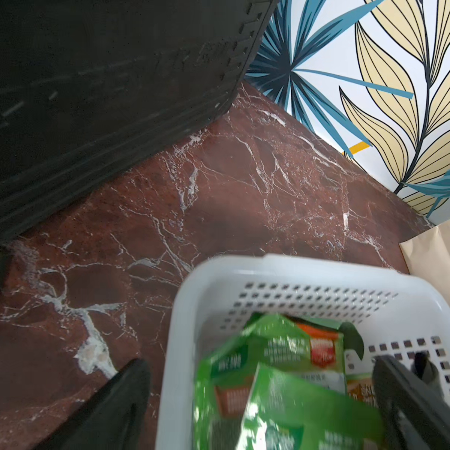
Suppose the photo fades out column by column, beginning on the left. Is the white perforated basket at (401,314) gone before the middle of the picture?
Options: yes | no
no
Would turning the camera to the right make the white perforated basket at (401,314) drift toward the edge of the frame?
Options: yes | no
no
